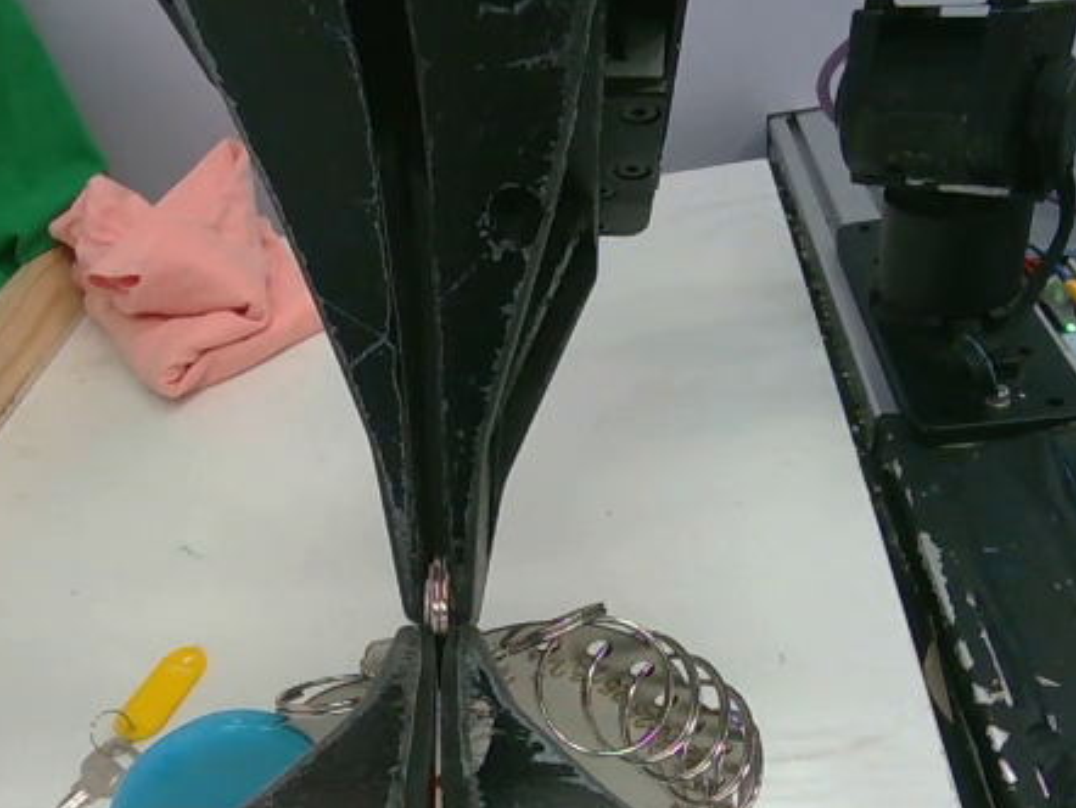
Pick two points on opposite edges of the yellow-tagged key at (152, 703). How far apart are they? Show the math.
True size ≈ 4.6 cm
Edges: (126, 737), (198, 648)
Apparent size = √((198 − 126)² + (737 − 648)²) = 114 px
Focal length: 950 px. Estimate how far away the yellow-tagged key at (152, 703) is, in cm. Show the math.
Depth = focal length × true size / apparent size = 950 × 4.6 / 114 = 38.3 cm
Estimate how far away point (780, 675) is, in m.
0.328
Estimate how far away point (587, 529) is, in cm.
40.5
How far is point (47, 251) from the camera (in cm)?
66.6
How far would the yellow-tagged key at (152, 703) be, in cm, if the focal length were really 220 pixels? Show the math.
Depth = focal length × true size / apparent size = 220 × 4.6 / 114 = 8.9 cm
